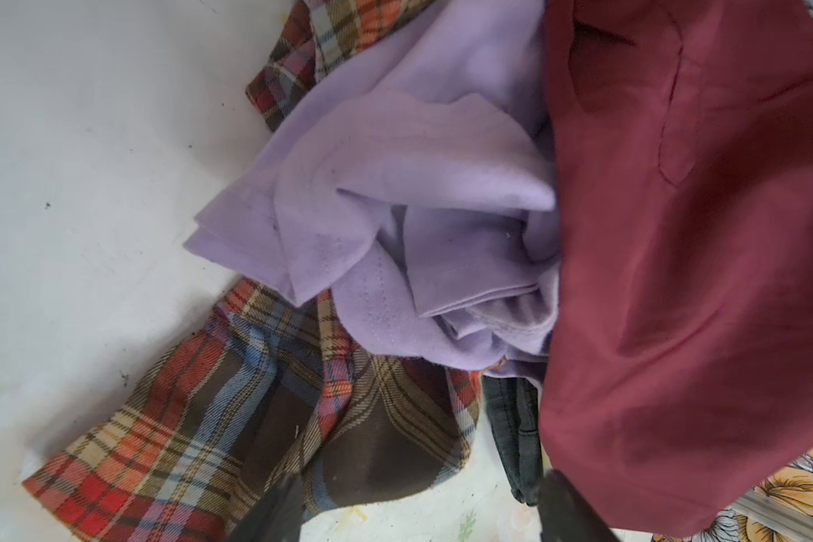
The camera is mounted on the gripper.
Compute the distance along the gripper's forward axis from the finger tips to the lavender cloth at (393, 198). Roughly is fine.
Around 2in

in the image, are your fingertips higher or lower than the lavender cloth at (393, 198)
Lower

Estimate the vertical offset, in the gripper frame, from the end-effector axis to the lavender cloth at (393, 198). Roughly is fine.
Up by 2in

